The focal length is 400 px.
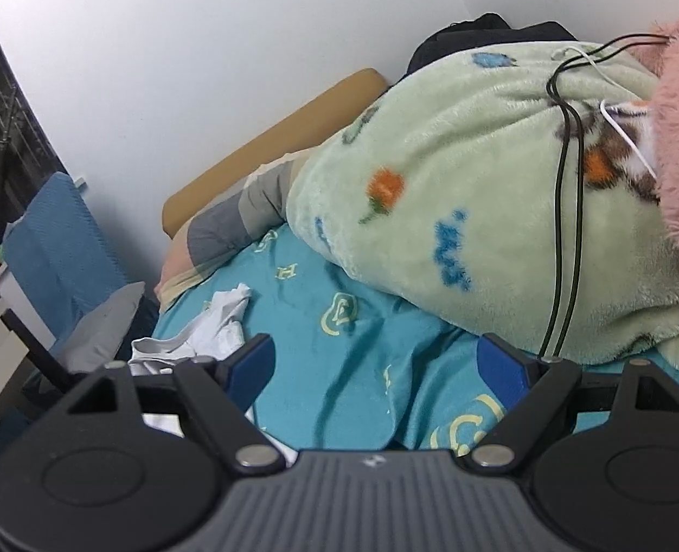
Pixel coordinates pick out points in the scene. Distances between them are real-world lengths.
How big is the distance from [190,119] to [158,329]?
74.7 centimetres

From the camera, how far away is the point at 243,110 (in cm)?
121.7

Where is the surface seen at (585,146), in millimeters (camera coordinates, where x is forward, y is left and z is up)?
(228, -168, 87)

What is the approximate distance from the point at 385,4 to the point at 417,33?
5.65 inches

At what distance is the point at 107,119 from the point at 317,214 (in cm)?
117.8

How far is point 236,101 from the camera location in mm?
1201

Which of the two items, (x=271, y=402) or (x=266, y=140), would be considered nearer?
(x=271, y=402)

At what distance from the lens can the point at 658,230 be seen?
194 mm

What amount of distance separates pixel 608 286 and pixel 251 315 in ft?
1.838

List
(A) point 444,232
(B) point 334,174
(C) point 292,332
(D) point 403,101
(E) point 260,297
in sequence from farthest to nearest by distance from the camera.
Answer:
(E) point 260,297 → (C) point 292,332 → (B) point 334,174 → (D) point 403,101 → (A) point 444,232

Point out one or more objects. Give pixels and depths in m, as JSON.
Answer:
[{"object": "blue chair", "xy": [61, 244], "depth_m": 1.240}, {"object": "teal sheet", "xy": [343, 374], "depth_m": 0.451}]

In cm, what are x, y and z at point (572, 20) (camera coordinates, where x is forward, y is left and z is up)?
(57.3, -45.2, 49.7)

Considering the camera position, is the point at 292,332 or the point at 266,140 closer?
the point at 292,332

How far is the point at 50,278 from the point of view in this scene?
53.04 inches

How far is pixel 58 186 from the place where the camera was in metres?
1.130

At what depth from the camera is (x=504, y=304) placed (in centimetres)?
28.4

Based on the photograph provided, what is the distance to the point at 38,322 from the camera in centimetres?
166.2

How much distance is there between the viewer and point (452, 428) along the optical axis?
0.326m
